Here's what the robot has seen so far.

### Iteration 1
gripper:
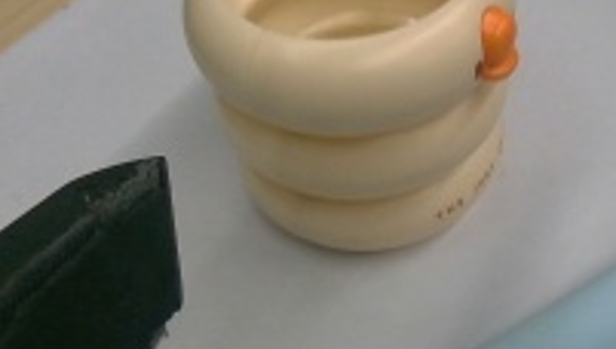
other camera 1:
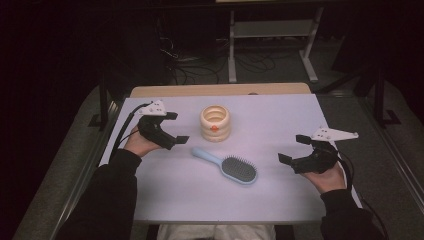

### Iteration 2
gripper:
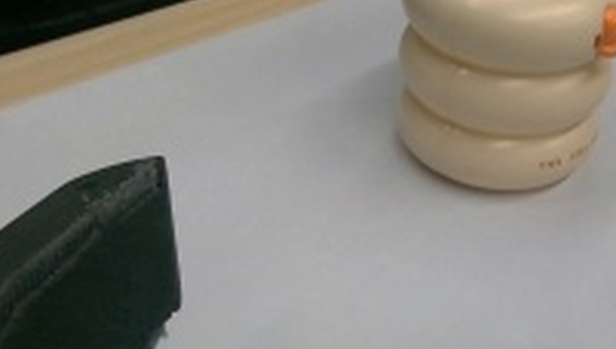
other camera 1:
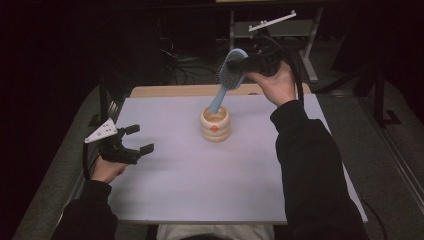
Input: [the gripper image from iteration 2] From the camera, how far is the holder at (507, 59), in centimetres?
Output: 26.1
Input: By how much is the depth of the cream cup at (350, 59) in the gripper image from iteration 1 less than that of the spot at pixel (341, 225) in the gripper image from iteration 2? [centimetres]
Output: 12.4
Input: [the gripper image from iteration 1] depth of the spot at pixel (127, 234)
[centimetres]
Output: 7.8
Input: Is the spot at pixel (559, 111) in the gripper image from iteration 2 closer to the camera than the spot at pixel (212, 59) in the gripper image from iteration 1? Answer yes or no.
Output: No
